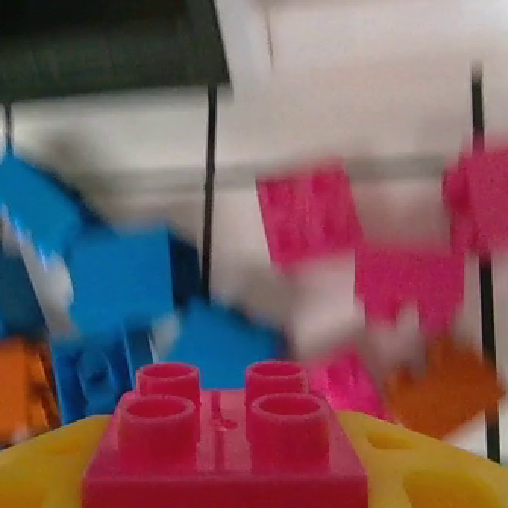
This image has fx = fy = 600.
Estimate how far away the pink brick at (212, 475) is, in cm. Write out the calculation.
Real size ≈ 3.0 cm
Endpoints: (85, 475), (364, 475)
Apparent size = 364 - 85 = 279 px
Distance from the camera = focal length · real size / apparent size = 600 · 3.0 / 279 = 6.5 cm
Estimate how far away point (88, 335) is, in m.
0.218
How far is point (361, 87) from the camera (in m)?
0.228
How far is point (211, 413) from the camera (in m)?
0.088
